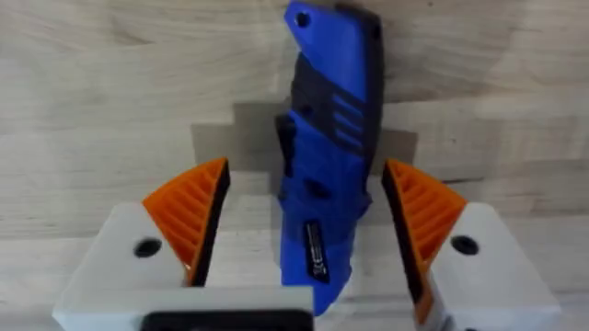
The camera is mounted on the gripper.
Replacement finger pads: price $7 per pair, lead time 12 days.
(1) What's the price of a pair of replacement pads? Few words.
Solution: $7 per pair
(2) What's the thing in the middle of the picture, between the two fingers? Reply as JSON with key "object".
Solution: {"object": "blue and black handheld tool, looks like a utility knife"}
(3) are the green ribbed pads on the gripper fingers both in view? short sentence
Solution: Both pads are in view, but they're orange, not green.
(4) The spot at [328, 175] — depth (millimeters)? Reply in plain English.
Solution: Roughly 188 mm from the viewpoint.
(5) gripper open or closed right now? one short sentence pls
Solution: The gripper is open.
